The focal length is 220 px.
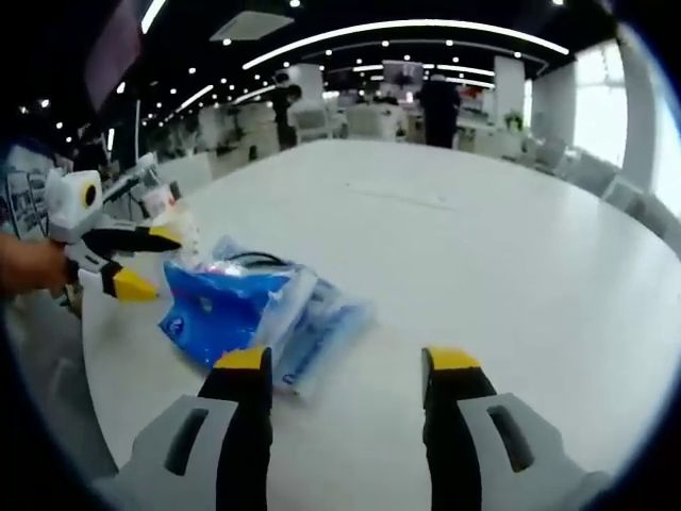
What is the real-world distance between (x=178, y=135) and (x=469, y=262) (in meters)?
5.760

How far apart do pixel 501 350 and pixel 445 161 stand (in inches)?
25.54

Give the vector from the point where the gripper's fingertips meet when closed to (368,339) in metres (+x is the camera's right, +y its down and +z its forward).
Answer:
(0.009, 0.018, 0.053)

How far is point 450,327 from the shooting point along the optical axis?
7.04 inches

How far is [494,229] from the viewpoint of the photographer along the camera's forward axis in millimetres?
300

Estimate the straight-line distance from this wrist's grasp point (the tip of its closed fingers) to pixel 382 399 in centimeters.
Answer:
5.3

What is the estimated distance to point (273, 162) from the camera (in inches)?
30.02

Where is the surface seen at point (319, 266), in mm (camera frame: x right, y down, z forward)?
(-29, 17, 263)

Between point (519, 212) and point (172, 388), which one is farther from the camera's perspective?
point (519, 212)

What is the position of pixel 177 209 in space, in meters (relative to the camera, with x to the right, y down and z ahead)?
(-0.255, -0.066, 0.272)

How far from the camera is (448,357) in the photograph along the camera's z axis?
84mm

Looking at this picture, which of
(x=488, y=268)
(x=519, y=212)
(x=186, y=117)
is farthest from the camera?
(x=186, y=117)

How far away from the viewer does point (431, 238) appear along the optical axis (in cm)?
29.1

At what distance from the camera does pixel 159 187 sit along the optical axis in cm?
26.8

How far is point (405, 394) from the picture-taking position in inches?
5.38

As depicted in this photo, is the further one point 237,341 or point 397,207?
point 397,207

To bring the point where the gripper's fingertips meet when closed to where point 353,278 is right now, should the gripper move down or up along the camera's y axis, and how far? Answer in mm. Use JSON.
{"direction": "up", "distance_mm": 27}

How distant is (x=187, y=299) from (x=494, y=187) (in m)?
0.611

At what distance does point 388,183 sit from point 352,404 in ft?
1.417

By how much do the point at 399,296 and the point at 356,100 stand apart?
3664 millimetres

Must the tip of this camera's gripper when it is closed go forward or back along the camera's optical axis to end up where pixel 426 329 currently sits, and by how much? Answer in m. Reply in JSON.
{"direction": "forward", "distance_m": 0.054}

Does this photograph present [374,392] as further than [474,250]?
No

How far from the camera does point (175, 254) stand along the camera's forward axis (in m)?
0.253

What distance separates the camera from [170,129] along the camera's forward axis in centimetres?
333.9

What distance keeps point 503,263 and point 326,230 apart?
0.824 ft

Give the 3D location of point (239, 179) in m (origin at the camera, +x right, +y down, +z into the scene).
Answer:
(-0.329, -0.230, 0.633)

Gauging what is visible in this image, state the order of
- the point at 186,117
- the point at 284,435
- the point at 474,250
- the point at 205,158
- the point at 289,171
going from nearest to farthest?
the point at 284,435 → the point at 474,250 → the point at 289,171 → the point at 205,158 → the point at 186,117
